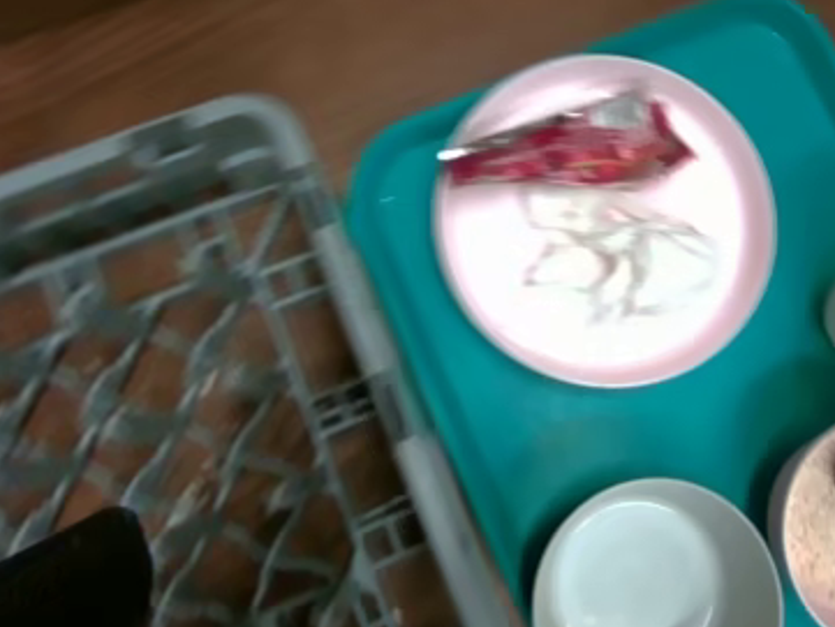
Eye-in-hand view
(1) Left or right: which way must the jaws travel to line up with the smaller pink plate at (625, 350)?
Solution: Right, judging by the image.
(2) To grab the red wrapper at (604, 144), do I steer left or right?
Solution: Confirmed: right.
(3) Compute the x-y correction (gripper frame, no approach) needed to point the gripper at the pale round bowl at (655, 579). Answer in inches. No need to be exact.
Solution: To line the gripper up with the pale round bowl at (655, 579) in its own frame, it should move 3 in right and 10 in down.
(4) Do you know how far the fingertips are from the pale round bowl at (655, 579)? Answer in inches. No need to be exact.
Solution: About 13 in from the pale round bowl at (655, 579).
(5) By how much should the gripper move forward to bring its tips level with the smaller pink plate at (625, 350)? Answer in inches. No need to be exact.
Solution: About 11 in along the axis.
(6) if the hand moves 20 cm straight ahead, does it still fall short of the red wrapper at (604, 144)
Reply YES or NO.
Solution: YES
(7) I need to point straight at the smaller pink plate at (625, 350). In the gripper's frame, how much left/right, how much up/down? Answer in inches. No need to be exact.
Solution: The sideways and vertical offset from the gripper's axis to the smaller pink plate at (625, 350) is 2 in right and 6 in down.
